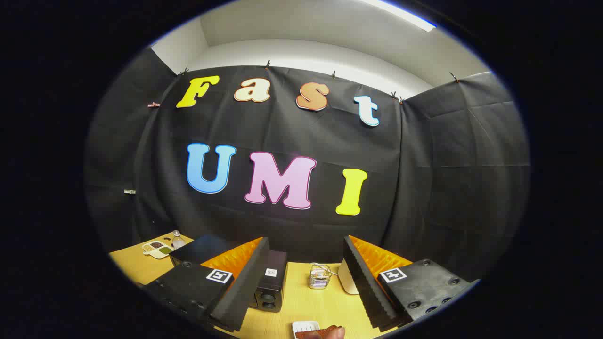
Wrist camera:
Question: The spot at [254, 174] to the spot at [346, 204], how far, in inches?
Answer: They're about 21.1 in apart.

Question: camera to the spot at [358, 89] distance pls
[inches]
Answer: Depth: 35.6 in.

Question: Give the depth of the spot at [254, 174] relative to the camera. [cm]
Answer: That's 77.0 cm.

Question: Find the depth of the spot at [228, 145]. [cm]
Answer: Close to 75.8 cm.

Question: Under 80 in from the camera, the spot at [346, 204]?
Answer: Yes

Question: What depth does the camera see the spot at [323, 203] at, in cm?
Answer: I'd estimate 81.4 cm.

